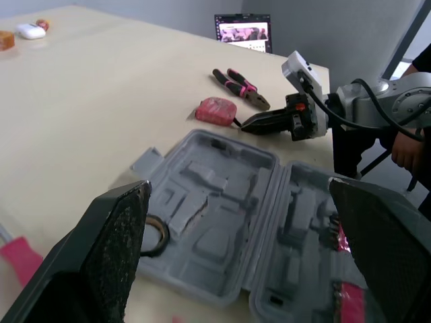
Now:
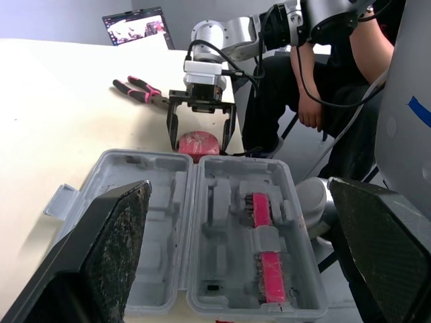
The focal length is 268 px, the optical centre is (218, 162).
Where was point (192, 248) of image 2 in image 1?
[264, 249]
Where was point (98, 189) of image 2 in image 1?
[180, 162]
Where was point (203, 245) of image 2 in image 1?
[275, 250]
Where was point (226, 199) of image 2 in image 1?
[309, 211]
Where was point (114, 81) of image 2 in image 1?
[215, 70]
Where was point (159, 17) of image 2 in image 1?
[265, 24]
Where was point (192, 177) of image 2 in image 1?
[277, 178]
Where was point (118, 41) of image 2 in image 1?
[223, 39]
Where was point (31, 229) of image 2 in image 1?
[114, 180]
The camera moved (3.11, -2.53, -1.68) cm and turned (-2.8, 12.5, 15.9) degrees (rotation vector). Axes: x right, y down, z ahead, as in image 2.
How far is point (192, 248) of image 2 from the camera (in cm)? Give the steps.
In image 1: (264, 249)
Lens distortion: small
Corrected for the turn = (264, 249) rotated by (2.8, -12.5, -15.9) degrees = (225, 226)
Parallax in x = 225 - 192 = 33 px
Pixels from centre = 225 - 218 = 7 px
Depth = (focal length · move right - pixels from centre · move ahead) / parallax = (268 · 3.11 - 7 · (-1.68)) / 33 = (833.48 - (-11.76)) / 33 = 845.24 / 33 = 25.6 cm
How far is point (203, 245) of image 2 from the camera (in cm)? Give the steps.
In image 1: (275, 250)
Lens distortion: small
Corrected for the turn = (275, 250) rotated by (2.8, -12.5, -15.9) degrees = (235, 223)
Parallax in x = 235 - 203 = 32 px
Pixels from centre = 235 - 218 = 17 px
Depth = (focal length · move right - pixels from centre · move ahead) / parallax = (268 · 3.11 - 17 · (-1.68)) / 32 = (833.48 - (-28.56)) / 32 = 862.04 / 32 = 26.9 cm
